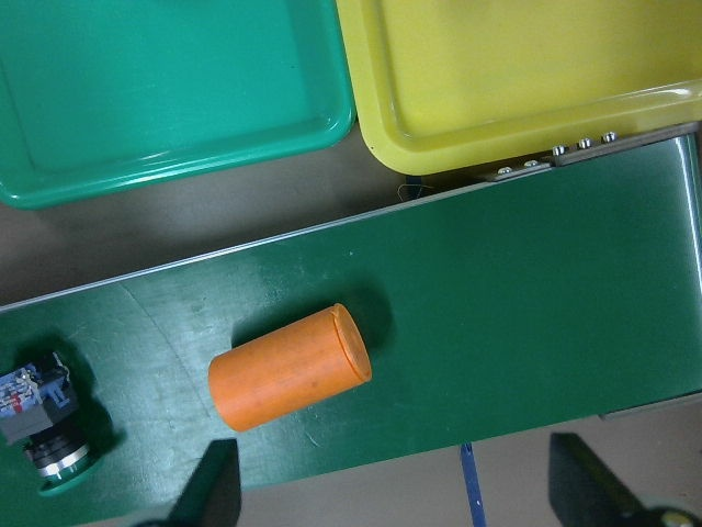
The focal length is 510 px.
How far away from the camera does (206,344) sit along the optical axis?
0.307 m

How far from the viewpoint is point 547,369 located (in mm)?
301

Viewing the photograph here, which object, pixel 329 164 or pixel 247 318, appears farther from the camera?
pixel 329 164

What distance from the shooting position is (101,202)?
1.182 ft

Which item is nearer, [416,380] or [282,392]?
[282,392]

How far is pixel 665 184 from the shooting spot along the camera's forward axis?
27.9 cm

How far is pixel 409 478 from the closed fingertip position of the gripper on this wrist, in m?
0.264

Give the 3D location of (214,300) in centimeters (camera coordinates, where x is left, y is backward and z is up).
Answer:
(8.2, -30.1, -2.2)

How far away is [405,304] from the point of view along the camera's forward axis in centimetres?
29.7

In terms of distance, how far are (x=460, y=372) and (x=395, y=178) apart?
0.447ft

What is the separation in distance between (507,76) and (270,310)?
214 millimetres

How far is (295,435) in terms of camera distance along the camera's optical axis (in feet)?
1.038

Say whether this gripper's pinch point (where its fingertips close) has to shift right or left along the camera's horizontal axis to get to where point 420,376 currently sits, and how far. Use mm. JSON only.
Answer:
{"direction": "right", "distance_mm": 29}

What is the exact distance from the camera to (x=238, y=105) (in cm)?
34.2

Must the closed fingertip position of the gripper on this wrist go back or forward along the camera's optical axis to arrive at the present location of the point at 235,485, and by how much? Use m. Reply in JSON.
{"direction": "back", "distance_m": 0.020}

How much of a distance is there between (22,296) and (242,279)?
7.81 inches

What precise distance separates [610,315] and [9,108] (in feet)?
1.336

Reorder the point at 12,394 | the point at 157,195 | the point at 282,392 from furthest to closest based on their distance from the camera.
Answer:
1. the point at 157,195
2. the point at 12,394
3. the point at 282,392

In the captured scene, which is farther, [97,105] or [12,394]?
[97,105]

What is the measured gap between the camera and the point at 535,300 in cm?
29.4

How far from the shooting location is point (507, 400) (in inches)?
12.05

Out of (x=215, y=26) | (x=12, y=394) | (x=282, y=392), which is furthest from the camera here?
(x=215, y=26)

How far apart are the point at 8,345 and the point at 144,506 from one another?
0.133 m

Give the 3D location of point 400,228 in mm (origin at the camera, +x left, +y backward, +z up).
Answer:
(-27, -288, 20)

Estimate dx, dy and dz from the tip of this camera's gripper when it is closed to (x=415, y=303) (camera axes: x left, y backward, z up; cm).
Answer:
(-2.4, -13.7, 3.4)

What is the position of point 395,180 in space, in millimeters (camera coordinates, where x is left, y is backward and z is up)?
(-29, -350, 57)

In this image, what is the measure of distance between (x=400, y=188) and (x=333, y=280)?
9.4 cm
